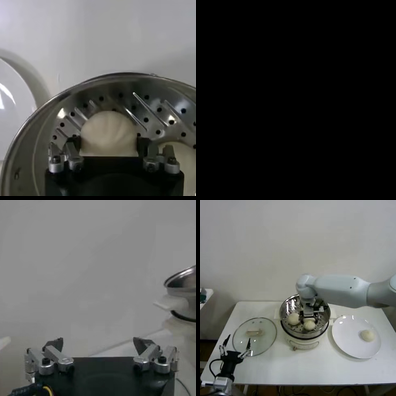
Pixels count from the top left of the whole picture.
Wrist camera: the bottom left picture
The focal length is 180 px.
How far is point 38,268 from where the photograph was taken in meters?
0.660

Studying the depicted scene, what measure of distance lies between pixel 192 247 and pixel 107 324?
1.414 ft

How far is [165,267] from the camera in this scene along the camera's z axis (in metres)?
0.674

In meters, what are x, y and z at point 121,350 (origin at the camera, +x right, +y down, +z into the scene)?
(0.086, 0.192, 0.645)

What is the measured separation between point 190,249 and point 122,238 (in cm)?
25.6

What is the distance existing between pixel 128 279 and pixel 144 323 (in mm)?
187

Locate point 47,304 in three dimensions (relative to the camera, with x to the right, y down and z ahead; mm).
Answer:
(-201, 26, 681)

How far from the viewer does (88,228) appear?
646 mm

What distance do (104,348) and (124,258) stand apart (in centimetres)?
36.6

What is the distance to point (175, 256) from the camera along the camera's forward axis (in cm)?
66.8

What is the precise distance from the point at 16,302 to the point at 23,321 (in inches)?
3.13

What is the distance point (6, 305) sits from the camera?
2.220 ft

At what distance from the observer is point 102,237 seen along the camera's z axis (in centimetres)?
65.1

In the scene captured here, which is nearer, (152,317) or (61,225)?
(61,225)

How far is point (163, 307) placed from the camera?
381 millimetres

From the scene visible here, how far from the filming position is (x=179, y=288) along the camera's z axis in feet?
1.187

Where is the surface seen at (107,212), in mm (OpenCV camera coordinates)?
(35, -309, 640)

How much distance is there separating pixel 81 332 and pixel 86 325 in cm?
4.0

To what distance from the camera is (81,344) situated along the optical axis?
2.330 ft

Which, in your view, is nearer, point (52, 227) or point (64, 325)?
point (52, 227)
